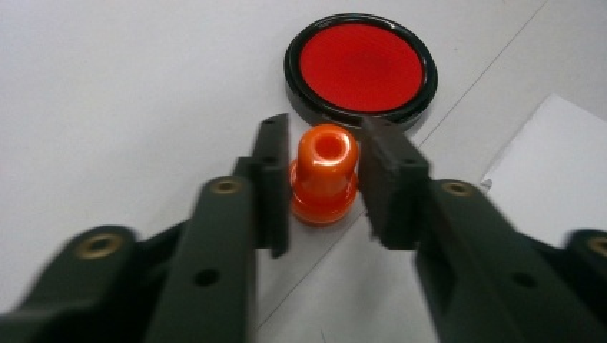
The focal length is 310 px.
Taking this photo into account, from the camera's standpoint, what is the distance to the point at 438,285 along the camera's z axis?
2.53 inches

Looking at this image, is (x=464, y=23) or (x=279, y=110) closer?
(x=279, y=110)

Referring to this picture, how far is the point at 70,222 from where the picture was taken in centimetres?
11.1

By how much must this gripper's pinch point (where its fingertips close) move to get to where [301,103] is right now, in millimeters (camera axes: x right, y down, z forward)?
(-6, -24, 21)

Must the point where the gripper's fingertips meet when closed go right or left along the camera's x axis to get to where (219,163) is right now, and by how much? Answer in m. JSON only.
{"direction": "left", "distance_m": 0.038}

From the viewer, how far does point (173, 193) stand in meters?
0.12

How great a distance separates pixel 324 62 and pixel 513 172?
0.09m

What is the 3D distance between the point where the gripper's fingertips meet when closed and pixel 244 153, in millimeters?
35

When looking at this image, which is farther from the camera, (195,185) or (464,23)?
(464,23)

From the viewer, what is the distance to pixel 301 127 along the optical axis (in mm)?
135

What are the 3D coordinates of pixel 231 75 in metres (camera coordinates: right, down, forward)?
(-0.034, -0.046, 0.148)

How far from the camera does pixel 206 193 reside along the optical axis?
6.9 centimetres

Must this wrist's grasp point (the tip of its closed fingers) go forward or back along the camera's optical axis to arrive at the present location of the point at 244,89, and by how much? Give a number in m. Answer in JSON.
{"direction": "forward", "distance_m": 0.036}

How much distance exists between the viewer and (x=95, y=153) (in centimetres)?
12.5

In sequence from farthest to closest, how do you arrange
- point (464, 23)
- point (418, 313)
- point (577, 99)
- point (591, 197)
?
point (464, 23), point (577, 99), point (591, 197), point (418, 313)

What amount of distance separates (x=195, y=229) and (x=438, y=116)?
12.2 cm

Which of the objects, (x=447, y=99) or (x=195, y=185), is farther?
(x=447, y=99)

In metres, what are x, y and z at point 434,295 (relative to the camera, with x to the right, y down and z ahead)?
(0.028, 0.026, 0.066)

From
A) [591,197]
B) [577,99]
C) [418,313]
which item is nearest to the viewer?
[418,313]

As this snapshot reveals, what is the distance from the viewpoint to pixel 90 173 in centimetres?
12.1

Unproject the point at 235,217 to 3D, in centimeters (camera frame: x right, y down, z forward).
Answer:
(-1.3, 0.9, 6.1)

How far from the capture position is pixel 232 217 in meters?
0.06

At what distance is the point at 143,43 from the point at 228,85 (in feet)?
0.17

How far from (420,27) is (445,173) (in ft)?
0.29

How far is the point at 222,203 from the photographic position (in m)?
0.07

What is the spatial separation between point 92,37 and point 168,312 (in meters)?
0.17

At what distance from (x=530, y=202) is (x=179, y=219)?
0.447ft
